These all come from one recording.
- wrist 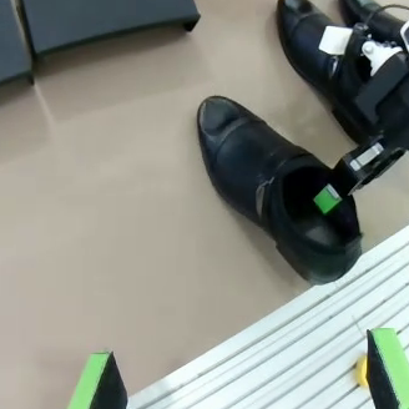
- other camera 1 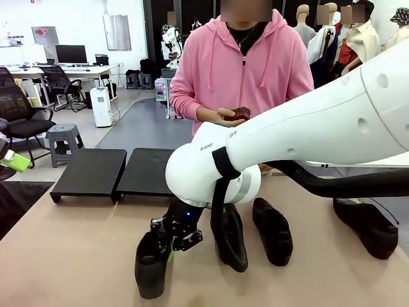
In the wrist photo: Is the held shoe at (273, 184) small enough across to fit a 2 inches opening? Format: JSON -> {"answer": false}
